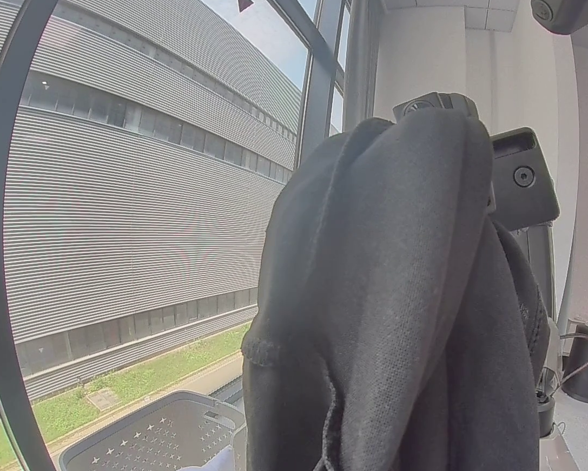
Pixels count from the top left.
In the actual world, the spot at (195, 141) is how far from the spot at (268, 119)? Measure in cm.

45.7 cm

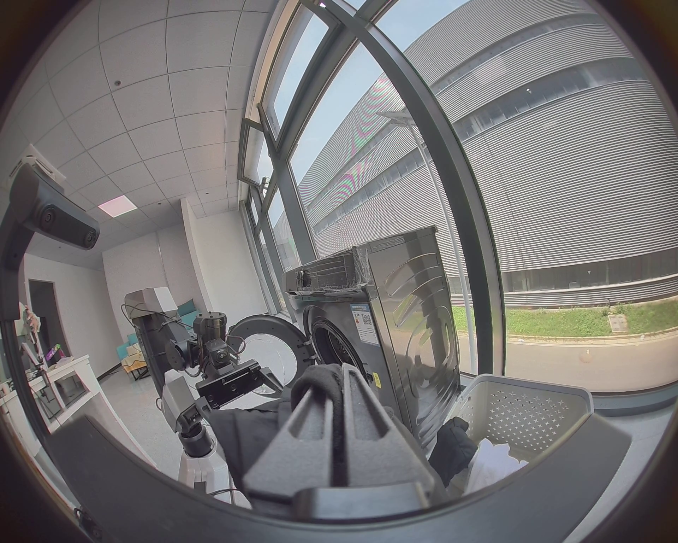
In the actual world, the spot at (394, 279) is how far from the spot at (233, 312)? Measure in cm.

458.3 cm

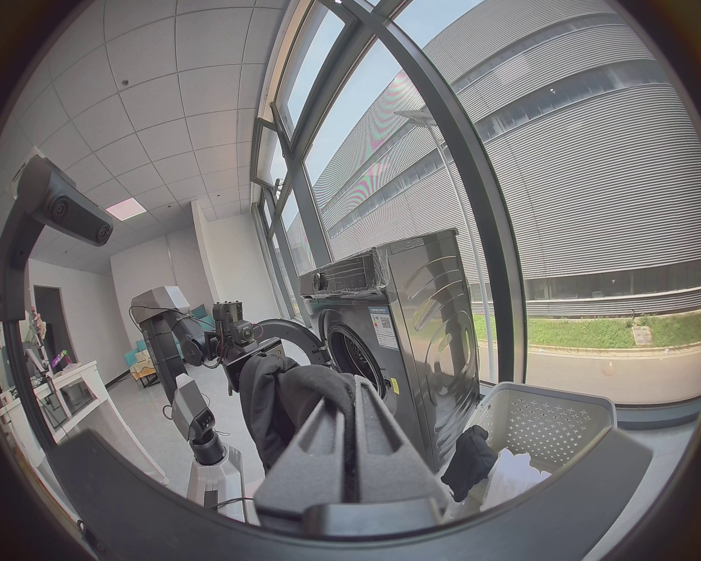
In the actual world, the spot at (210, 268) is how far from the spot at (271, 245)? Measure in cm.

148.2 cm

